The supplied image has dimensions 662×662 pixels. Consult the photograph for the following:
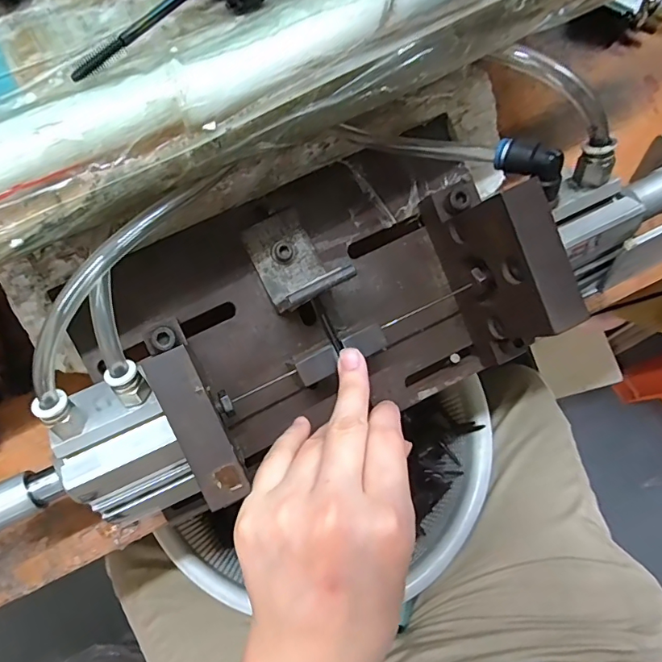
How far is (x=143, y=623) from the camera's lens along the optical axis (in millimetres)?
428

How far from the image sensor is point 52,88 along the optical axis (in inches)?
7.28

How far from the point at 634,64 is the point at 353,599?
1.429 ft

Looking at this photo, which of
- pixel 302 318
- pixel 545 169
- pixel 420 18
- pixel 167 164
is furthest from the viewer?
pixel 302 318

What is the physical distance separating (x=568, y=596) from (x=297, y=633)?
1.076ft

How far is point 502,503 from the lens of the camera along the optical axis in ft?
1.505

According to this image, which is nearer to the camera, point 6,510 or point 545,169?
point 6,510

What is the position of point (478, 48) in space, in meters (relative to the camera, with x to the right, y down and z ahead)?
(0.061, -0.121, 0.233)

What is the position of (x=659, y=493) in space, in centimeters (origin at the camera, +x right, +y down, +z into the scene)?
(72.5, 37.6, 112.1)

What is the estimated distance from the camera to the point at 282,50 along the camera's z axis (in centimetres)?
18.8

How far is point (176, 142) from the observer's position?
18.3 centimetres

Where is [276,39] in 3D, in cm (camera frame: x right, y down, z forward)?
(-2.2, -10.5, 18.6)

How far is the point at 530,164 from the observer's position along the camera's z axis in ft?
0.786

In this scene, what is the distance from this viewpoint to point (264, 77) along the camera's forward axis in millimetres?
187

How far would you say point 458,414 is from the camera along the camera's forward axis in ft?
1.716

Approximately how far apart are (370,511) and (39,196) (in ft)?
0.552

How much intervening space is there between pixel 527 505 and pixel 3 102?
0.479 m

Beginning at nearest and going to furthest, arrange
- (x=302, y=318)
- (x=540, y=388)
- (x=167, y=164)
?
(x=167, y=164)
(x=302, y=318)
(x=540, y=388)

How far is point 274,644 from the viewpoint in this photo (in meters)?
0.174

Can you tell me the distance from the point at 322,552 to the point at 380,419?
71 millimetres

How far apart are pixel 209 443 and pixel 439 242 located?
179mm

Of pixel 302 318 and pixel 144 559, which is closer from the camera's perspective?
pixel 302 318

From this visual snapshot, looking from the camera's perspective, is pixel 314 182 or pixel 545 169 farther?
pixel 314 182
